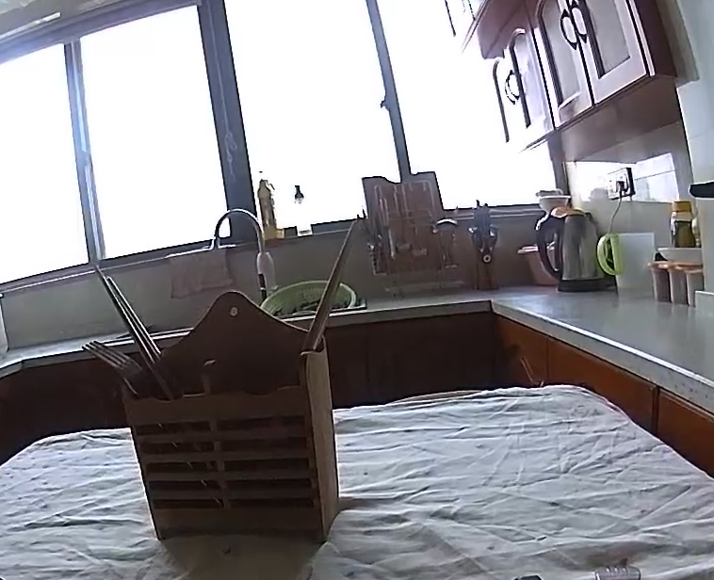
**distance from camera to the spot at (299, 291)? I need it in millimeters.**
1948 mm

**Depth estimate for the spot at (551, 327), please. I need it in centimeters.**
104.7 cm

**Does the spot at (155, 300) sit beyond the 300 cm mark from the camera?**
no

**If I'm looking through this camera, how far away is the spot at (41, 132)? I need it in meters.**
2.308 m

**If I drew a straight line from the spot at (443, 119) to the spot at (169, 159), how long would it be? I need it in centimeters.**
114.2 cm

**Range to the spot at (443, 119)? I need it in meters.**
2.316 m

